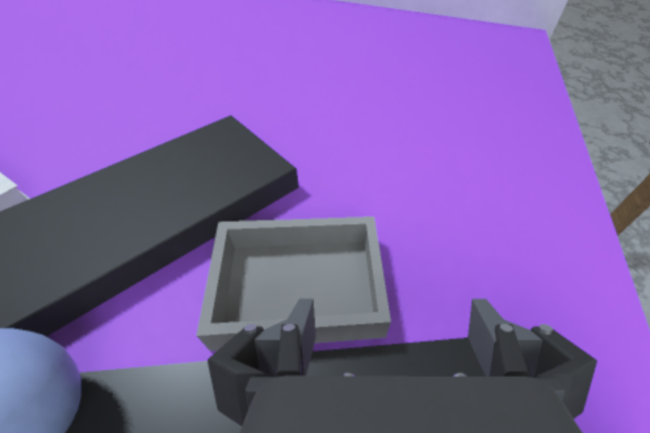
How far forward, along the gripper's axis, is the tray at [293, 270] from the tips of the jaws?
Approx. 7.3 centimeters.
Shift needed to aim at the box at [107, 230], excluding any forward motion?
Left by 18.1 centimeters and up by 2.0 centimeters.
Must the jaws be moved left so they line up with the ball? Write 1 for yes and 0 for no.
1
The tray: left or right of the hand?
Left.
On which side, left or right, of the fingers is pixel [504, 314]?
Right.
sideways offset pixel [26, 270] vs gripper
Left by 21.2 centimeters.
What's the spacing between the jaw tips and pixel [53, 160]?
Approx. 32.1 centimeters.
